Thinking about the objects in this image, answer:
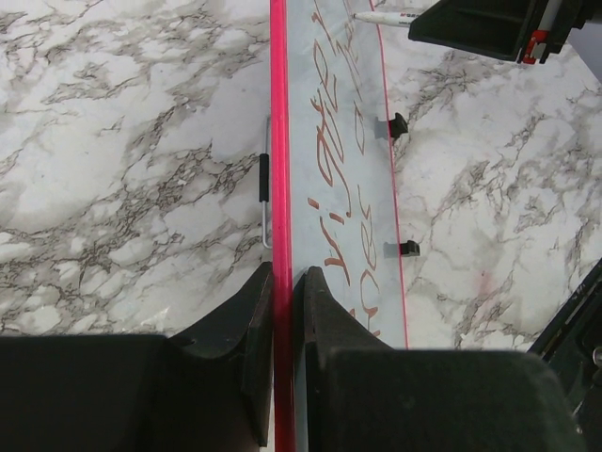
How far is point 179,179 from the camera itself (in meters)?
0.38

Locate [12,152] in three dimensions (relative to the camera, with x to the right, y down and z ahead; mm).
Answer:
(-272, -73, 341)

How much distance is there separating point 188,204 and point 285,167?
0.858 feet

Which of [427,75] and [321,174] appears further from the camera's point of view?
[427,75]

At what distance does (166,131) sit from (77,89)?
0.312 feet

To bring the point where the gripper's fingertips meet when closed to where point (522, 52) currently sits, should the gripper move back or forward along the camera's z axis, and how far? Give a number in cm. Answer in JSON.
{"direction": "forward", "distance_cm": 8.8}

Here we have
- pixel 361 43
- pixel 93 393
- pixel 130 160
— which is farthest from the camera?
pixel 130 160

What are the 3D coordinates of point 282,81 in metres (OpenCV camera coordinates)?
(-0.008, -0.058, 0.143)

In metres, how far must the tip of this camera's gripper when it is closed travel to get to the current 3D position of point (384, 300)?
0.16

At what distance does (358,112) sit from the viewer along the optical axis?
27.3 centimetres

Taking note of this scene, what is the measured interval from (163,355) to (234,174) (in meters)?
0.37

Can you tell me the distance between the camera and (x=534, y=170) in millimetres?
514

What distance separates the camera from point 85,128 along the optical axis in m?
0.36

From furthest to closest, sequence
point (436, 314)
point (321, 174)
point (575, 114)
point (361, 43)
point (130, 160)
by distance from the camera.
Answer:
point (575, 114), point (436, 314), point (130, 160), point (361, 43), point (321, 174)

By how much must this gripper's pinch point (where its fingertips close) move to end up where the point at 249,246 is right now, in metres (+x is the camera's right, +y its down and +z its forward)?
(-0.049, -0.002, 0.233)

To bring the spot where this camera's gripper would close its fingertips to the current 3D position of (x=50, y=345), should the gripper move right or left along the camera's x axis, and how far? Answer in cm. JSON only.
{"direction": "left", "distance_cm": 1.8}

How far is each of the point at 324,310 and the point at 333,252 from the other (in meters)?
0.08

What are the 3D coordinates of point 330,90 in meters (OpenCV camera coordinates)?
(0.015, -0.078, 0.206)

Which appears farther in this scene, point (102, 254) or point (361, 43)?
point (102, 254)

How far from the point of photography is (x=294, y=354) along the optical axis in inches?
4.71

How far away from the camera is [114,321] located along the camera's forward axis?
1.093 feet

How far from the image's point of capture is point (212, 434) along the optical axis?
2.40 inches

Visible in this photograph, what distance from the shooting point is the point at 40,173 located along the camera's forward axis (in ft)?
1.13

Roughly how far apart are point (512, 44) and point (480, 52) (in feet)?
0.07

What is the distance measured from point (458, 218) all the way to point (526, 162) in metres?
0.15

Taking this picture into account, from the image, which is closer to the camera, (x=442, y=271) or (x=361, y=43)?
(x=361, y=43)

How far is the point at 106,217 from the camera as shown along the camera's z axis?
350 mm
